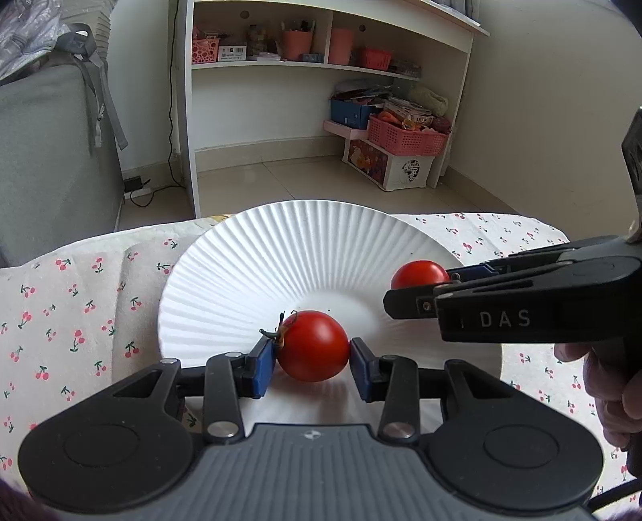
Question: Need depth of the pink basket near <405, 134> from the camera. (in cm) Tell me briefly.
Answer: 92.7 centimeters from the camera.

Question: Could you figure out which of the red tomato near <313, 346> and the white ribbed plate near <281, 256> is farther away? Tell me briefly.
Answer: The white ribbed plate, by depth.

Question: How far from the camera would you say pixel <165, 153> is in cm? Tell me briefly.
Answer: Depth: 93.9 centimeters.

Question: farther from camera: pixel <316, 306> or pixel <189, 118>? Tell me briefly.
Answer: The more distant is pixel <189, 118>.

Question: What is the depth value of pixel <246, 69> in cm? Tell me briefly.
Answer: Roughly 90.5 centimeters from the viewpoint.

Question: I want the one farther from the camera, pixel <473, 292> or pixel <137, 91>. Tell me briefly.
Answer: Pixel <137, 91> sits farther back.

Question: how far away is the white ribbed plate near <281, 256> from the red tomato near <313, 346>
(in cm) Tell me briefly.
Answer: They're about 10.0 centimeters apart.

